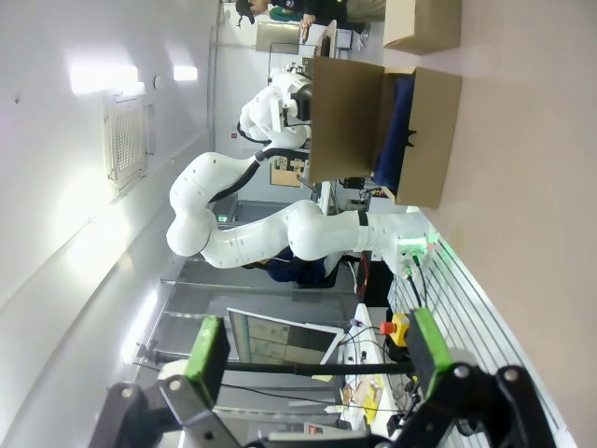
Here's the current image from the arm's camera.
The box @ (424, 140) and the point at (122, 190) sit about two hundred eighty-four centimetres from each other.
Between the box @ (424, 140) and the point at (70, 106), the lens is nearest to the box @ (424, 140).
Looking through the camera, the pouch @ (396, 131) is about fifty-five centimetres away.
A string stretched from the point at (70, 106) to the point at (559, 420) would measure two hundred seventy-five centimetres.
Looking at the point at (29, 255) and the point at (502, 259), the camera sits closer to the point at (502, 259).
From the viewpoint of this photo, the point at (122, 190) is two hundred seventy-two centimetres away.
